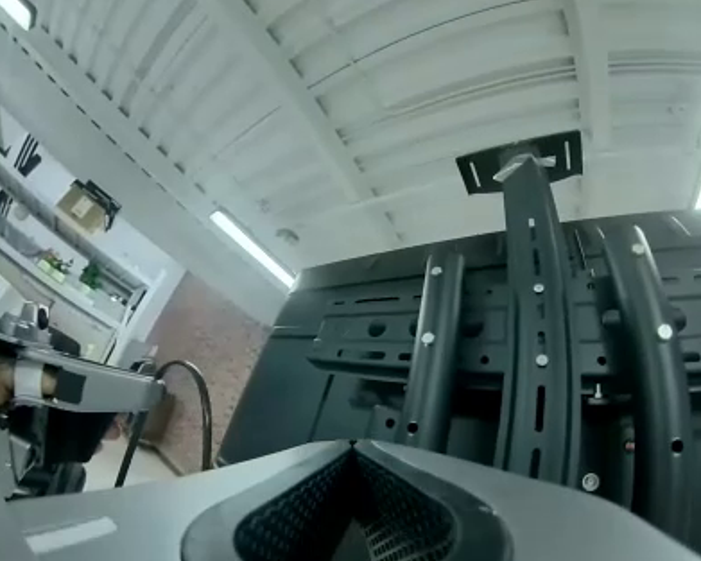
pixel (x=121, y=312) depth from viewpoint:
2.17 m.
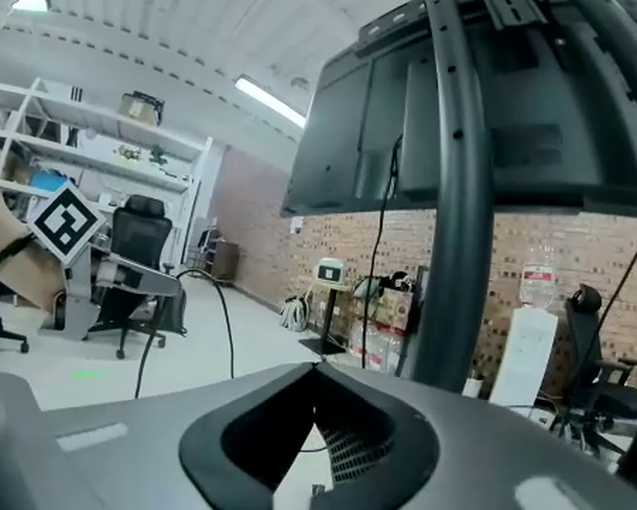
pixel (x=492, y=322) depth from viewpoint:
1.44 m.
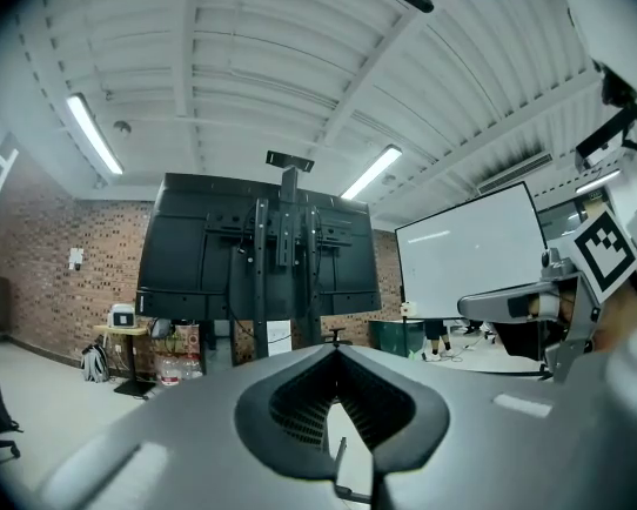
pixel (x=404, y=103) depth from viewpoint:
1.37 m.
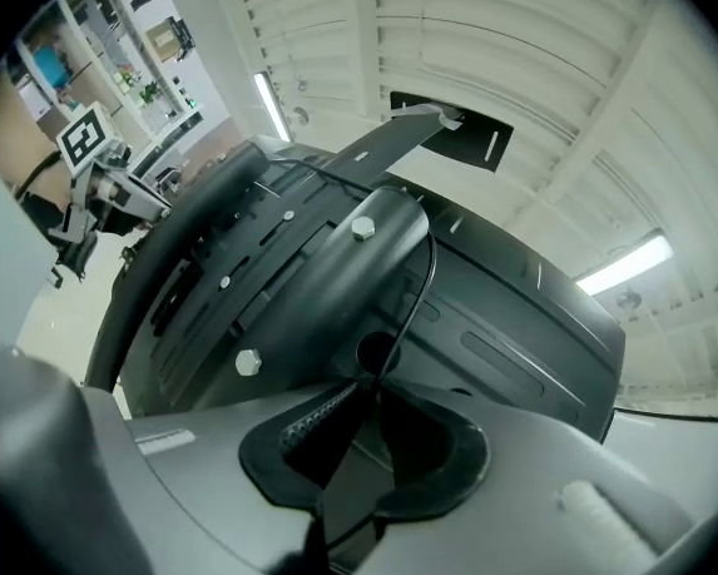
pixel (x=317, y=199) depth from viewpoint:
0.18 m.
